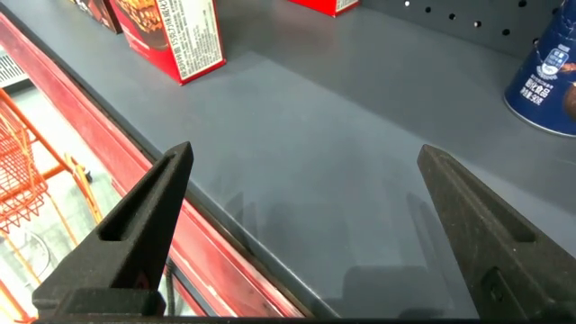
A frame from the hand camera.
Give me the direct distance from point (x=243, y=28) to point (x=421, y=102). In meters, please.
0.204 m

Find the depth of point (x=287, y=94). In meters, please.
0.244 m

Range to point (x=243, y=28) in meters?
0.323 m

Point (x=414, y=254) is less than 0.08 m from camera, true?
no

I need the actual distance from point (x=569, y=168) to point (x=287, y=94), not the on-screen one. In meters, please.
0.202 m

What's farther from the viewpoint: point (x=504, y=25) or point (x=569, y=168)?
point (x=504, y=25)

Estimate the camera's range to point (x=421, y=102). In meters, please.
0.238 m

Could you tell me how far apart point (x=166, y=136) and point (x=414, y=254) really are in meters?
0.177 m

